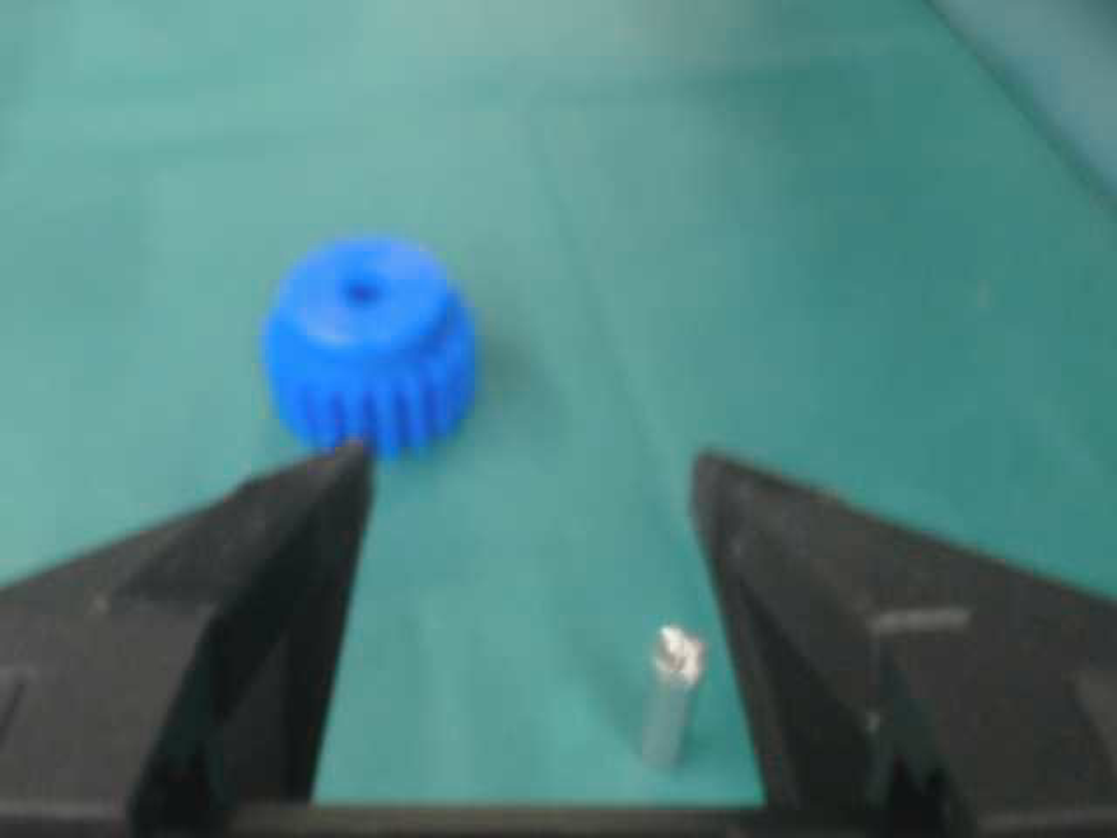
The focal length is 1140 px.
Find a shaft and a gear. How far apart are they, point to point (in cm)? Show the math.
Shaft: pixel (672, 697), depth ~ 26.7 cm
Gear: pixel (369, 343), depth ~ 32.9 cm
Gap across the image ~ 12.0 cm
Depth gap = 32.9 - 26.7 = 6.2 cm
Total distance = sqrt(gap across the image**2 + depth gap**2) = sqrt(12.0**2 + 6.2**2) = 13.5 cm
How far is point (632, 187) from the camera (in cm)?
45.5
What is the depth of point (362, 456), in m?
0.14
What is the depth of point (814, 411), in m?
0.38
